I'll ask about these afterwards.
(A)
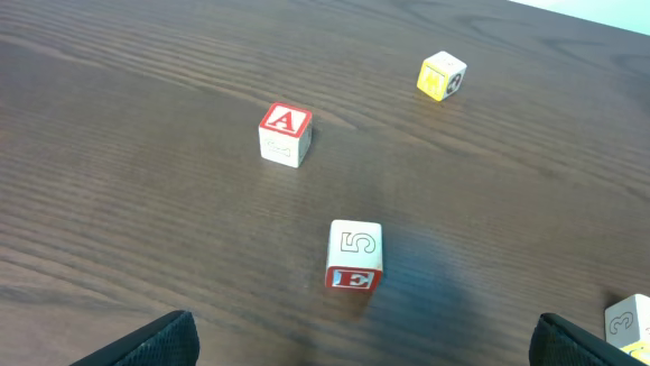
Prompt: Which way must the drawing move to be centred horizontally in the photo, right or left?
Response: Left

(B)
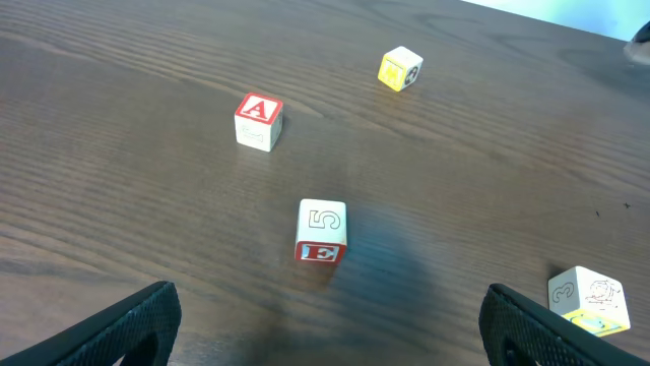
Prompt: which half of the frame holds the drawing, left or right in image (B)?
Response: Right

